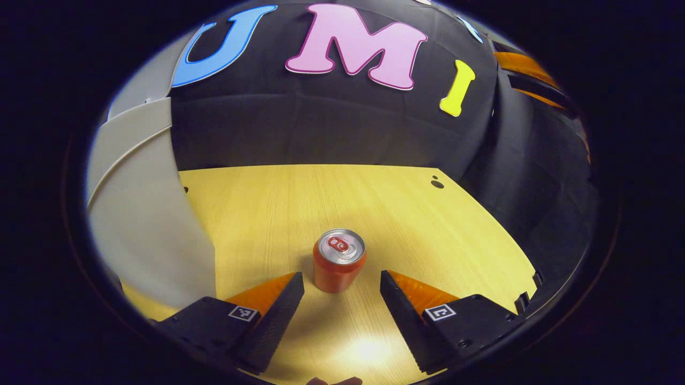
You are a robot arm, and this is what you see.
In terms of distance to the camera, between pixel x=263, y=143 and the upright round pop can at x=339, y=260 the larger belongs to pixel x=263, y=143.
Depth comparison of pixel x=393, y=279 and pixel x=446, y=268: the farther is pixel x=446, y=268.
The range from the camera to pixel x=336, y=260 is 16.5 cm.
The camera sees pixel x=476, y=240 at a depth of 37.4 cm.
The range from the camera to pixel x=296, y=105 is 37.2 cm.
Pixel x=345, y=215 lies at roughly 39.7 cm from the camera.
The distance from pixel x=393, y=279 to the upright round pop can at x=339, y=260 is 6.2 cm.
